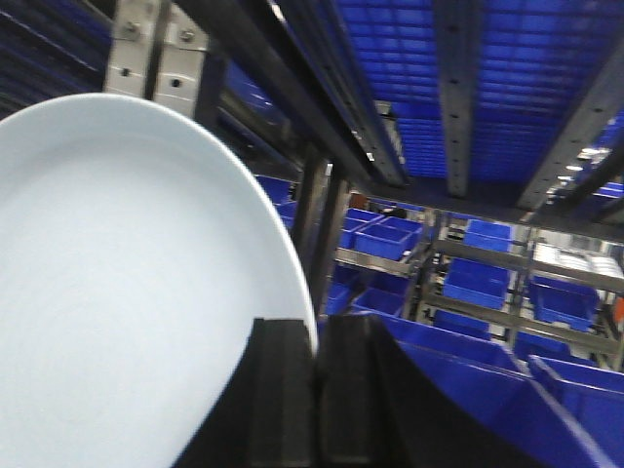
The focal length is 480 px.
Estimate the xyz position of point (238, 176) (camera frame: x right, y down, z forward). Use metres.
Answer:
(-0.022, -0.012, 0.147)

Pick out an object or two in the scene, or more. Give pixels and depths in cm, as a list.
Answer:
- white plate (117, 292): 16.7 cm

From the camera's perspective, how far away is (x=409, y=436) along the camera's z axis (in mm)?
68

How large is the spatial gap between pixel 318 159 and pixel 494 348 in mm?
591

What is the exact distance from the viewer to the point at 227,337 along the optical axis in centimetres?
15.4

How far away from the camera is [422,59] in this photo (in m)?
0.57

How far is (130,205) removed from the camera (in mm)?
167

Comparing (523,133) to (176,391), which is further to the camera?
(523,133)

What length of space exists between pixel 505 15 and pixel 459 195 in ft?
2.33

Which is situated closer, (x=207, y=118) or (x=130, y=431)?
(x=130, y=431)

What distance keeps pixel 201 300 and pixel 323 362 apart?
7.5 cm

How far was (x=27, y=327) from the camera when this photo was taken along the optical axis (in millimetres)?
173

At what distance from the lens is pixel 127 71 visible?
18.23 inches

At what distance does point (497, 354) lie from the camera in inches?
42.00

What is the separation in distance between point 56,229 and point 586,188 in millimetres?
1023

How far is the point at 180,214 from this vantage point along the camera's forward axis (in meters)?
0.16

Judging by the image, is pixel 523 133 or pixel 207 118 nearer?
pixel 207 118

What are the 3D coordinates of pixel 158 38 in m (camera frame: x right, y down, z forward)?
(-0.139, -0.163, 0.440)
